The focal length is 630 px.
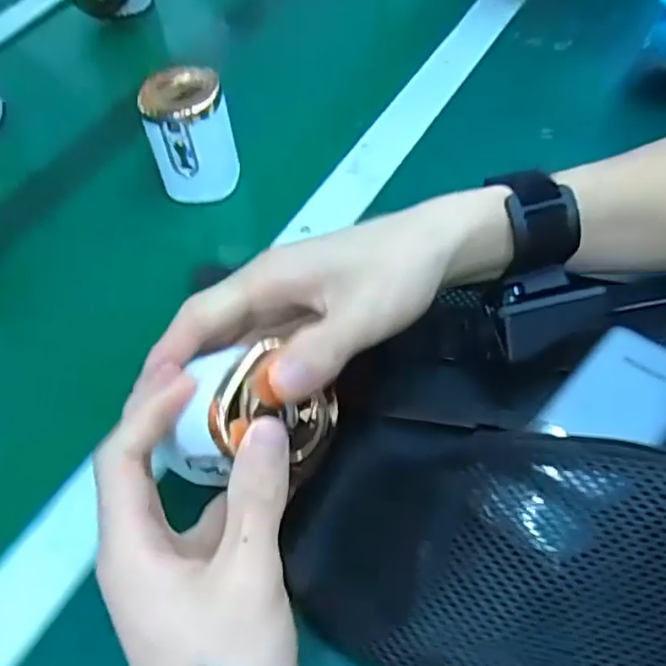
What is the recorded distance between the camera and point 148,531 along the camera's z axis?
224mm

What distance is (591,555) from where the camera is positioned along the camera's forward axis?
25.8 cm

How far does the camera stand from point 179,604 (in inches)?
8.06

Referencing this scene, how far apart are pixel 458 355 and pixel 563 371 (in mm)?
58

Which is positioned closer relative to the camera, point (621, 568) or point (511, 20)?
point (621, 568)

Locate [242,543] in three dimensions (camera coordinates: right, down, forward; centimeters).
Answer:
(-3.1, 7.4, 21.2)

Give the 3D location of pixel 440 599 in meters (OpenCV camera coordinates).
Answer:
(0.048, 0.119, 0.270)

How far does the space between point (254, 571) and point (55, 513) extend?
7.13 inches

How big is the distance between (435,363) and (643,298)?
0.119 meters

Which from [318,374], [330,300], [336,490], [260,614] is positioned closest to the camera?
[260,614]

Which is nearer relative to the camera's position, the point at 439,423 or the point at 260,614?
the point at 260,614

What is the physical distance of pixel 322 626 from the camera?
27.3cm

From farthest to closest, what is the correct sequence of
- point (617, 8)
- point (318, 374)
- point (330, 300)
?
1. point (617, 8)
2. point (330, 300)
3. point (318, 374)

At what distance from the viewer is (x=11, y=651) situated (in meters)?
0.296

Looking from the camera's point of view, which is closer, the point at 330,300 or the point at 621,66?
the point at 330,300

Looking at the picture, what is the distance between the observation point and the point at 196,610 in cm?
20.3

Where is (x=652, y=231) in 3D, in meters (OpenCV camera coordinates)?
(0.162, -0.050, 0.334)

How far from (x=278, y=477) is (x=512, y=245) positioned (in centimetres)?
17.1

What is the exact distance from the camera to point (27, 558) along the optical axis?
320mm

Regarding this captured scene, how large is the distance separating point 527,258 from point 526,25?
35.4cm

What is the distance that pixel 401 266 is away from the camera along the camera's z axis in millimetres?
294

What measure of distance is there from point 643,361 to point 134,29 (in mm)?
618

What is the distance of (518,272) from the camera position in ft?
1.084
